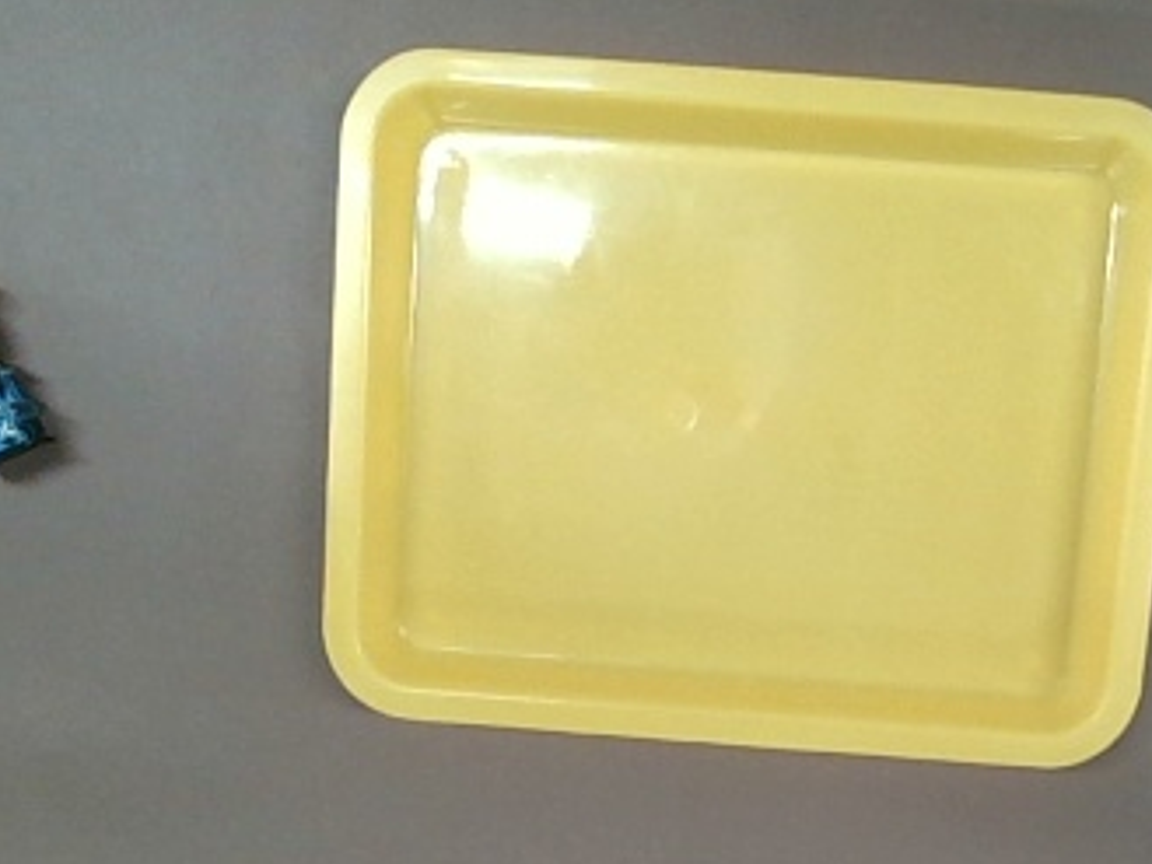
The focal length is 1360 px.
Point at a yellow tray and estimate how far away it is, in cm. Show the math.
Location: (761, 407)
Endpoints: (727, 742), (776, 75)
Apparent size = sqrt((776 - 727)**2 + (742 - 75)**2) = 669 px
Real size ~ 26.6 cm
Depth = focal length * real size / apparent size = 1360 * 26.6 / 669 = 54.1 cm
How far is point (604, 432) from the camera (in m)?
0.57
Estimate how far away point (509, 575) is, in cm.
57.5
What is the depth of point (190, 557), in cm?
57.7
